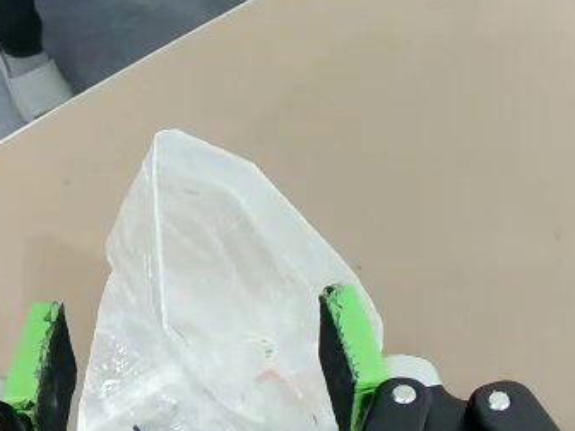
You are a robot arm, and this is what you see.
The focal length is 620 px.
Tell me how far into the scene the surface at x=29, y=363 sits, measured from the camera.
11.7 cm
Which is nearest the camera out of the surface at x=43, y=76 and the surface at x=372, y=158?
the surface at x=372, y=158
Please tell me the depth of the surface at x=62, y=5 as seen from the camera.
131.1 cm
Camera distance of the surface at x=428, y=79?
48.6 cm
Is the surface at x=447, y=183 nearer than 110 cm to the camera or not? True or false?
true
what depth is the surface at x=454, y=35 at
50.7 cm
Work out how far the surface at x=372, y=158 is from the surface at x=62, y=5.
113.0 cm
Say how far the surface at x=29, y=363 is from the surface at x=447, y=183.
39.7 cm
